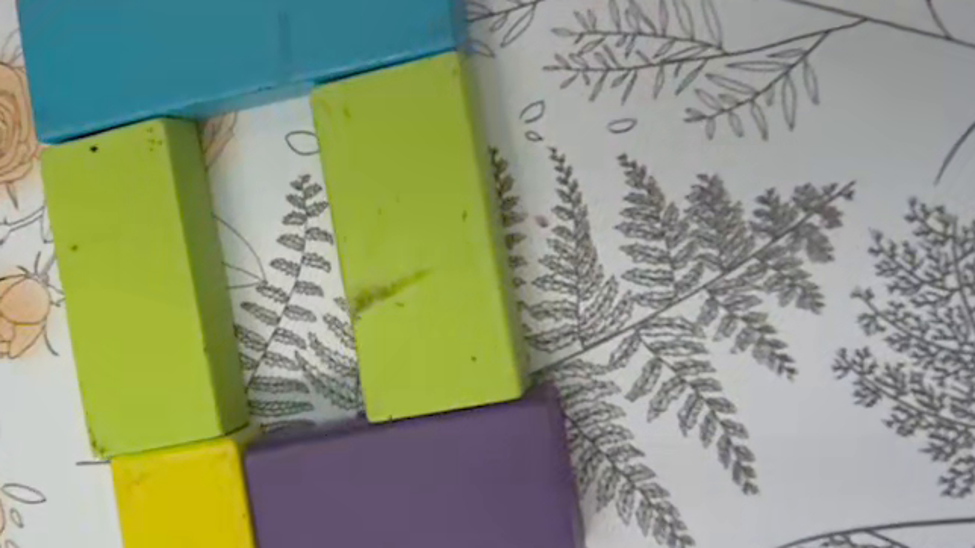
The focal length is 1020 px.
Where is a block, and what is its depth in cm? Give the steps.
Position in the image: (141, 283)
Edge pixels: (68, 302), (225, 273)
Span in the image = √((225 − 68)² + (302 − 273)²) = 160 px
Actual span ≈ 3.2 cm
Depth = focal length × actual span / span in the image = 1020 × 3.2 / 160 = 20.4 cm
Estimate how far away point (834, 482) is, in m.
0.181
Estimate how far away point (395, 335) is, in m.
0.187
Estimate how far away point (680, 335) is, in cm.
18.8
